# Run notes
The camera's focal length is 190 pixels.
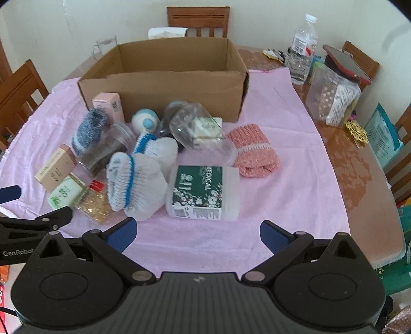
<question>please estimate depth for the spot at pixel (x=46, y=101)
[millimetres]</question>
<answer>423</answer>
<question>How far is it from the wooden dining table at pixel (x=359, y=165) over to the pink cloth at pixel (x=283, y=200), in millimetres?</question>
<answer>230</answer>
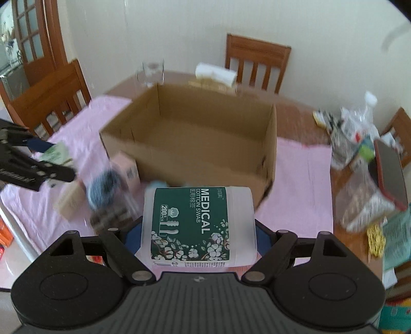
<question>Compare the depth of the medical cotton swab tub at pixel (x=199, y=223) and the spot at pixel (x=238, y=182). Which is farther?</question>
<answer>spot at pixel (x=238, y=182)</answer>
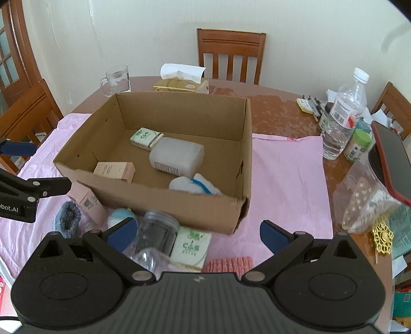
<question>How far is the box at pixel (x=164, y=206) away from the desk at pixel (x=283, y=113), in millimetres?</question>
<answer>434</answer>
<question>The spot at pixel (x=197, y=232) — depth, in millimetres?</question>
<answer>260</answer>
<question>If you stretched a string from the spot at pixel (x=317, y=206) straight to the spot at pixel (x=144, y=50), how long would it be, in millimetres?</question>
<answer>1297</answer>
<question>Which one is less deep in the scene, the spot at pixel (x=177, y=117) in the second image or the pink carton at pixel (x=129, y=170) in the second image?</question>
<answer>pink carton at pixel (x=129, y=170) in the second image</answer>
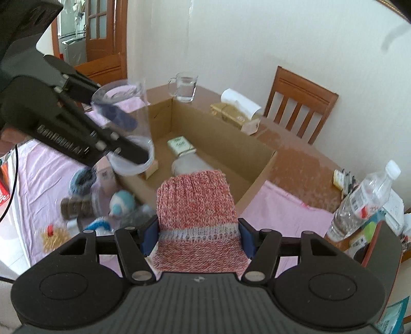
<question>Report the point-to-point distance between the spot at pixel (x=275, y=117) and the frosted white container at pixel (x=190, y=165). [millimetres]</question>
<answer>899</answer>
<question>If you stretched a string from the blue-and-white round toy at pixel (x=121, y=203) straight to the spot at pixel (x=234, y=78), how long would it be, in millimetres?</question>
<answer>1194</answer>
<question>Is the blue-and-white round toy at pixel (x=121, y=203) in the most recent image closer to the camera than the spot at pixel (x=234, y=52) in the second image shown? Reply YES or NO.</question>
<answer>YES</answer>
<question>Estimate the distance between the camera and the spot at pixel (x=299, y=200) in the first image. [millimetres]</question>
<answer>247</answer>
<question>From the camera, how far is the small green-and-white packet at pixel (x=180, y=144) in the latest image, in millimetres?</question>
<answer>452</answer>
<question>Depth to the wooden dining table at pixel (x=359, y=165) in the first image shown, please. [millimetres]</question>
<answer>292</answer>
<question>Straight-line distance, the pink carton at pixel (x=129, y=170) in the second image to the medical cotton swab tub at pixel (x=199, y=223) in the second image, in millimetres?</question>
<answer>208</answer>
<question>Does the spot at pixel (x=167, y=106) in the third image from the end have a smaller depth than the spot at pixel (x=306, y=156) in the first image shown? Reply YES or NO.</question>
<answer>NO</answer>
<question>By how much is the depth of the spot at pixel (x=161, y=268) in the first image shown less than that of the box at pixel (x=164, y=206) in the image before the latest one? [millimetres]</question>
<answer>33</answer>
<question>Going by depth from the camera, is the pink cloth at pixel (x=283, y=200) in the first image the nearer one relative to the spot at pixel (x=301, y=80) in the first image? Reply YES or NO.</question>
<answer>YES</answer>
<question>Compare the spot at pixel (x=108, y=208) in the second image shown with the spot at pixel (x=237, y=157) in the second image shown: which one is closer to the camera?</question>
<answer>spot at pixel (x=108, y=208) in the second image shown</answer>
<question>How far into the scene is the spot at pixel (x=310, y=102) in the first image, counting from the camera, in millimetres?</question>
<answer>375</answer>
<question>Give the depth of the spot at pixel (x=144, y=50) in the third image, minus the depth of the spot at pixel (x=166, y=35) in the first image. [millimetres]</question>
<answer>543</answer>
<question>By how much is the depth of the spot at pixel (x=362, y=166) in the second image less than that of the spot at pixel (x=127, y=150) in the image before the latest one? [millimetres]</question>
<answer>127</answer>
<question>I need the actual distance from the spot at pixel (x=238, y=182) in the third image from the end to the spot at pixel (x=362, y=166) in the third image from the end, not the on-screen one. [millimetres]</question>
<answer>263</answer>
